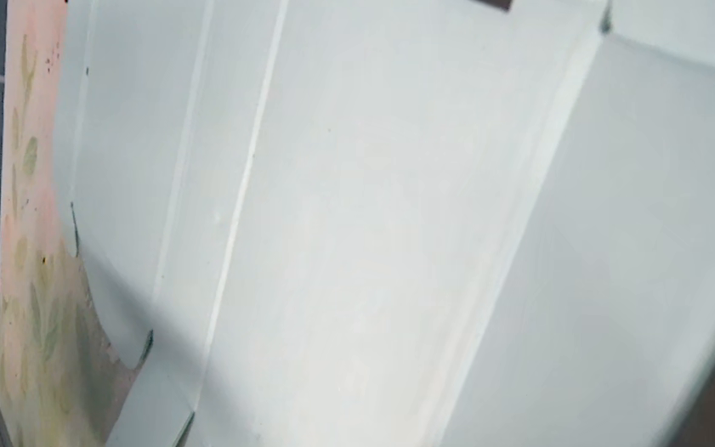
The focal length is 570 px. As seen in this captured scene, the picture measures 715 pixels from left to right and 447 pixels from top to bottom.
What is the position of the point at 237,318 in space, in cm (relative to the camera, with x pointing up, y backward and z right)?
(-2.5, -16.5, -3.1)

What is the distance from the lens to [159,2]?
21.9 cm

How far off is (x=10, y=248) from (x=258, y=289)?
0.439 m

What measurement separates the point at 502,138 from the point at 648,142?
2.3 cm

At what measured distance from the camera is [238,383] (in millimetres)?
163

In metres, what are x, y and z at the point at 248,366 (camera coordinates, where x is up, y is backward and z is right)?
(-0.036, -0.158, -0.027)

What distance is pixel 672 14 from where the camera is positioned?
2.49 inches

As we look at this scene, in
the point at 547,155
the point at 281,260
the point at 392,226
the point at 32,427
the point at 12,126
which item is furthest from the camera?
the point at 12,126

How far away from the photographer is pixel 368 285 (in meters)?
0.114

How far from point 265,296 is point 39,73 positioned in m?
0.346

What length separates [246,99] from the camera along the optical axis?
162mm

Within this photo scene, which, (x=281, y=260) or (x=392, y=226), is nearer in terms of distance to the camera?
(x=392, y=226)

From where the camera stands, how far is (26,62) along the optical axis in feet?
1.487

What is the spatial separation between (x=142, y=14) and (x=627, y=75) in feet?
0.693

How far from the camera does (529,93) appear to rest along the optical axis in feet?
0.266

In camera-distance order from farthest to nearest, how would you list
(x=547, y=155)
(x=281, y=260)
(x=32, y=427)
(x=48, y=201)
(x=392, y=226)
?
(x=32, y=427) > (x=48, y=201) > (x=281, y=260) > (x=392, y=226) > (x=547, y=155)

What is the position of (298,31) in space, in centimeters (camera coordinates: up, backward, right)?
(4.3, -14.0, -1.3)

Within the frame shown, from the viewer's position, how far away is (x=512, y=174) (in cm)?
8.4

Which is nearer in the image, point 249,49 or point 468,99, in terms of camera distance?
point 468,99

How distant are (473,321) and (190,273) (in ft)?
0.407

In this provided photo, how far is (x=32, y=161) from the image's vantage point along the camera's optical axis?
0.438 metres

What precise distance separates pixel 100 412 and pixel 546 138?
281 mm

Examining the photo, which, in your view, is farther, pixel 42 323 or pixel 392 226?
pixel 42 323
